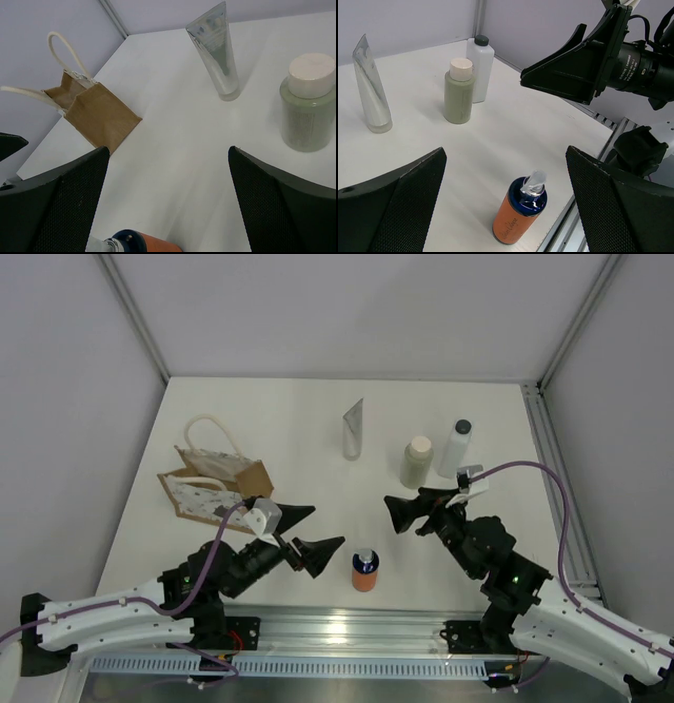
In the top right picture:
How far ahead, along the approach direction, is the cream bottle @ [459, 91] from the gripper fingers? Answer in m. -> The along-axis distance from the fingertips to the cream bottle @ [459, 91] works out to 0.267 metres.
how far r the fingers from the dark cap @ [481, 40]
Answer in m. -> The separation between the fingertips and the dark cap @ [481, 40] measures 0.419 metres.
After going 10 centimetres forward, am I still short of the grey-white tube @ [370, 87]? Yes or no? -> Yes.
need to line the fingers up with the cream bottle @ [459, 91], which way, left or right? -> With the gripper as reference, the cream bottle @ [459, 91] sits to the left.
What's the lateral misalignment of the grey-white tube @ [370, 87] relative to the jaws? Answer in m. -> Measured left/right from the fingertips, the grey-white tube @ [370, 87] sits 0.239 metres left.
